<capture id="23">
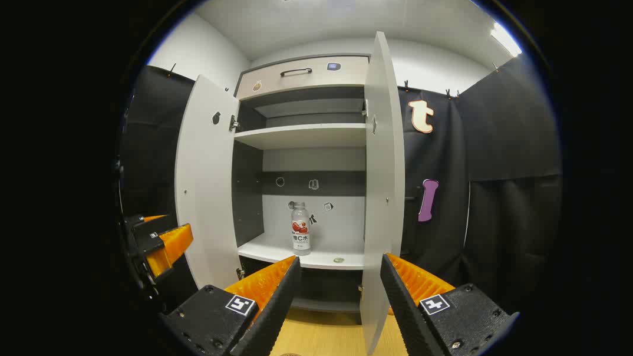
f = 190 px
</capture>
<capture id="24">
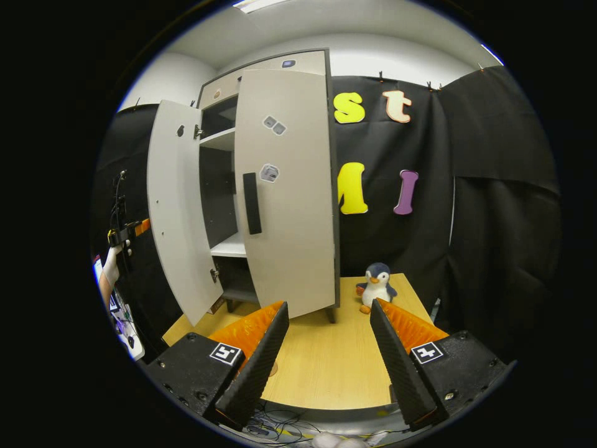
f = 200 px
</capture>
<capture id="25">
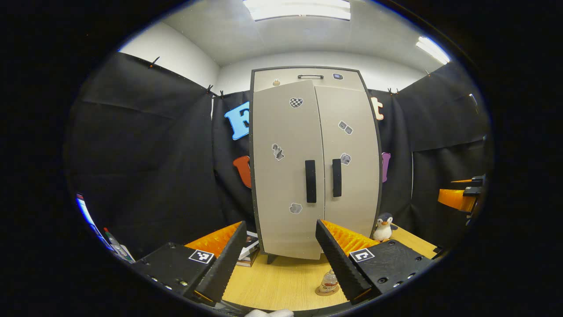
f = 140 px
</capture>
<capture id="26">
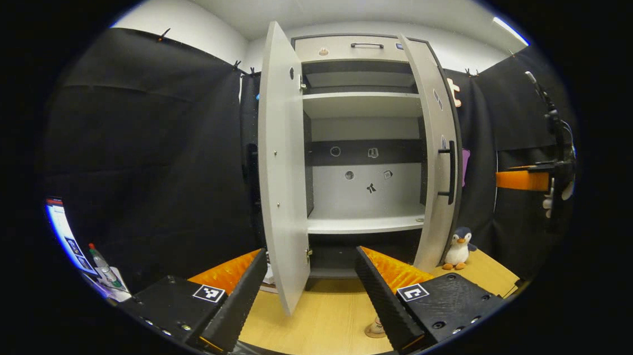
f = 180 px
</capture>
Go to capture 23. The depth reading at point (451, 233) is 36.3 in.
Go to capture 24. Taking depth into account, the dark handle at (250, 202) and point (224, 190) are 16.3 in apart.
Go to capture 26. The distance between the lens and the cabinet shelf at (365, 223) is 21.0 in.
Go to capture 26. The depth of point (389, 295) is 2.9 in.
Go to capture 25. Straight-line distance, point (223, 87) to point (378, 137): 74.5 in.
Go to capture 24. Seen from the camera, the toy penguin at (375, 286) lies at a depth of 26.1 in.
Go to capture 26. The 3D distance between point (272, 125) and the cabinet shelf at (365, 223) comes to 17.1 in.
